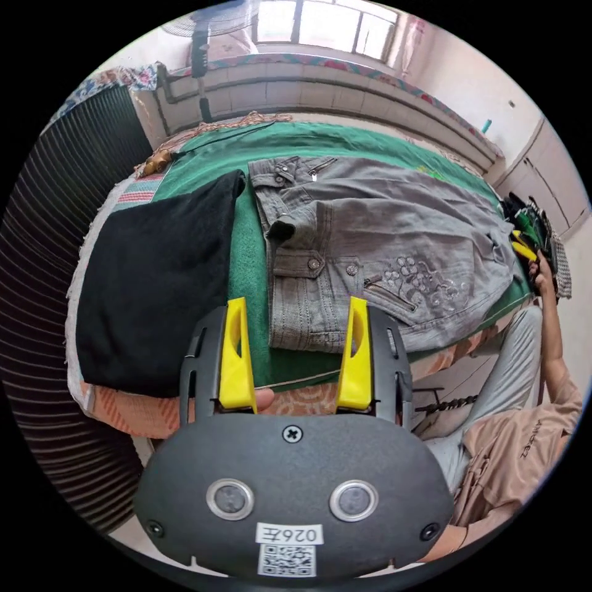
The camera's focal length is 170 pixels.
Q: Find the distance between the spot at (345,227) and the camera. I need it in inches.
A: Around 11.0 inches.
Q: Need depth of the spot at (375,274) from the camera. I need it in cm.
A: The spot at (375,274) sits about 27.9 centimeters away.
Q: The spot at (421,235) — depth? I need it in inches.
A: Its depth is about 11.1 inches.
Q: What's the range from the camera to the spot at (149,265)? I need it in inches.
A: The spot at (149,265) sits about 9.1 inches away.
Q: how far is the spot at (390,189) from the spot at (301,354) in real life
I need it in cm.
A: Just about 42.7 centimeters.
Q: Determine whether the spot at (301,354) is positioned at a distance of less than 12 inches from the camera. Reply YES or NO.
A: YES.
